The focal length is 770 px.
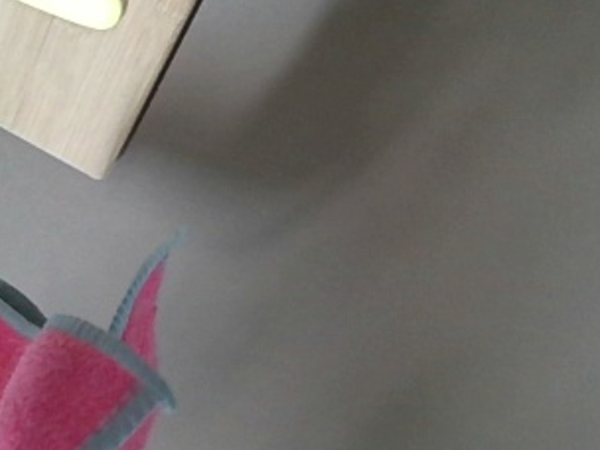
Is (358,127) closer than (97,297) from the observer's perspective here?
Yes

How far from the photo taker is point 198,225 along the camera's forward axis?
417 millimetres

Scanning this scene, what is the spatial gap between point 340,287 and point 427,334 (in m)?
0.06

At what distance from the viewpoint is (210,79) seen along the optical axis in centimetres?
37.1

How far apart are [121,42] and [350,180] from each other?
13.0 cm

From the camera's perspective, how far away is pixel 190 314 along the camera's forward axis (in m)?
0.45

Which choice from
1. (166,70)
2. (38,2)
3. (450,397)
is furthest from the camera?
(450,397)

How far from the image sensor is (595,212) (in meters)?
0.39

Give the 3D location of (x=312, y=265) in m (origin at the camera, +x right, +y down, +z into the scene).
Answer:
(0.006, 0.023, 0.422)

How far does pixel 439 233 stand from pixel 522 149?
0.06m

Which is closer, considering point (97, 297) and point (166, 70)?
point (166, 70)

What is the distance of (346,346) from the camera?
45.0cm

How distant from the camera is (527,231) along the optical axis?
1.299ft

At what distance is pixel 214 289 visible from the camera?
0.44m

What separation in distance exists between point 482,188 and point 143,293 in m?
0.20

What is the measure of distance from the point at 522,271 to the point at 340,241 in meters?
0.09

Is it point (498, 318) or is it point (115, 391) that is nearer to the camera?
point (115, 391)

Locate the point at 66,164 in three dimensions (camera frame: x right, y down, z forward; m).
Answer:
(-0.127, -0.033, 0.406)

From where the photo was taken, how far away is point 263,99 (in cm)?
37.3

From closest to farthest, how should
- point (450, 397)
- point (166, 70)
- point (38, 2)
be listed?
point (38, 2) < point (166, 70) < point (450, 397)

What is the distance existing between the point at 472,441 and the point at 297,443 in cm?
11.1

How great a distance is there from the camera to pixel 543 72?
0.35 metres

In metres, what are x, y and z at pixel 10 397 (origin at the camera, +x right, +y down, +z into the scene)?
(-0.064, 0.038, 0.162)
